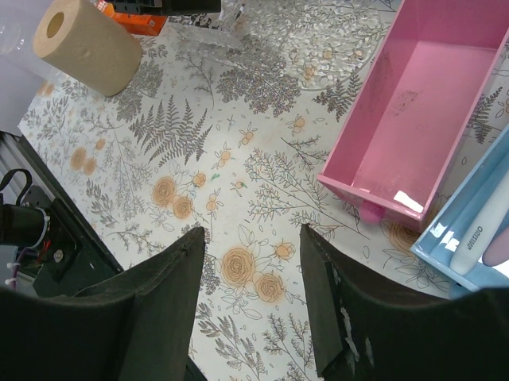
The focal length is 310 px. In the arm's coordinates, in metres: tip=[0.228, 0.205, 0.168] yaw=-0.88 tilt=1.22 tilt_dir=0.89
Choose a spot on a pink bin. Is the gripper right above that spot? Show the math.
Pink bin: pixel (413, 119)
Spot straight below the gripper: (335, 260)
Error right in the picture ≈ 0.078 m
Error up in the picture ≈ 0.118 m
Picture right, in the arm's axes = (cos(yaw), sin(yaw)) = (cos(-0.88), sin(-0.88)) = (0.637, -0.771)
Picture up, in the arm's axes = (-sin(yaw), cos(yaw)) = (0.771, 0.637)
Move = error right × picture right + error up × picture up = 0.078 × (0.637, -0.771) + 0.118 × (0.771, 0.637) = (0.141, 0.015) m
Target = tip + move = (0.228, 0.205) + (0.141, 0.015) = (0.369, 0.220) m
Length of the move = √(0.141² + 0.015²) = 0.142 m
Lined up (within 0.02 m)? 0.142 ≥ 0.02, so no
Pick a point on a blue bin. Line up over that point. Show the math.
Blue bin: pixel (445, 239)
Spot straight below the gripper: (335, 260)
Error right in the picture ≈ 0.087 m
Error up in the picture ≈ 0.013 m
Picture right, in the arm's axes = (cos(yaw), sin(yaw)) = (cos(-0.88), sin(-0.88)) = (0.637, -0.771)
Picture up, in the arm's axes = (-sin(yaw), cos(yaw)) = (0.771, 0.637)
Move = error right × picture right + error up × picture up = 0.087 × (0.637, -0.771) + 0.013 × (0.771, 0.637) = (0.065, -0.059) m
Target = tip + move = (0.228, 0.205) + (0.065, -0.059) = (0.293, 0.146) m
Length of the move = √(0.065² + (-0.059)²) = 0.088 m
Lined up already (within 0.02 m)? 0.088 ≥ 0.02, so no
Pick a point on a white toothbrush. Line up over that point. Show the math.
White toothbrush: pixel (476, 239)
Spot straight below the gripper: (335, 260)
Error right in the picture ≈ 0.104 m
Error up in the picture ≈ 0.008 m
Picture right, in the arm's axes = (cos(yaw), sin(yaw)) = (cos(-0.88), sin(-0.88)) = (0.637, -0.771)
Picture up, in the arm's axes = (-sin(yaw), cos(yaw)) = (0.771, 0.637)
Move = error right × picture right + error up × picture up = 0.104 × (0.637, -0.771) + 0.008 × (0.771, 0.637) = (0.072, -0.075) m
Target = tip + move = (0.228, 0.205) + (0.072, -0.075) = (0.300, 0.130) m
Length of the move = √(0.072² + (-0.075)²) = 0.104 m
Lined up already (within 0.02 m)? 0.104 ≥ 0.02, so no
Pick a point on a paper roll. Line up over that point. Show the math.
Paper roll: pixel (80, 44)
Spot straight below the gripper: (335, 260)
Error right in the picture ≈ -0.298 m
Error up in the picture ≈ 0.289 m
Picture right, in the arm's axes = (cos(yaw), sin(yaw)) = (cos(-0.88), sin(-0.88)) = (0.637, -0.771)
Picture up, in the arm's axes = (-sin(yaw), cos(yaw)) = (0.771, 0.637)
Move = error right × picture right + error up × picture up = -0.298 × (0.637, -0.771) + 0.289 × (0.771, 0.637) = (0.033, 0.414) m
Target = tip + move = (0.228, 0.205) + (0.033, 0.414) = (0.261, 0.619) m
Length of the move = √(0.033² + 0.414²) = 0.415 m
Lined up already (within 0.02 m)? 0.415 ≥ 0.02, so no
